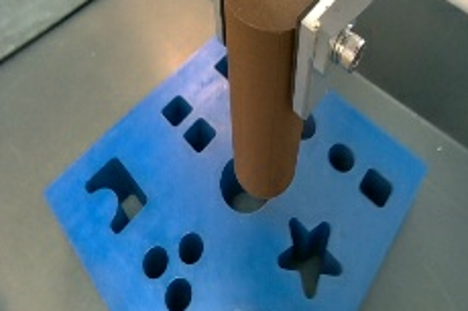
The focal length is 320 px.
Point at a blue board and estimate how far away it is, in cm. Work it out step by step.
Location: (151, 214)
Edges: (82, 156), (364, 299)
Size in pixels = √((364 - 82)² + (299 - 156)²) = 316 px
Actual size ≈ 24.3 cm
Depth = focal length · actual size / size in pixels = 320 · 24.3 / 316 = 24.6 cm
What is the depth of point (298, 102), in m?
0.135
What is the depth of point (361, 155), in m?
0.273
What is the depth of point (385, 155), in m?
0.273
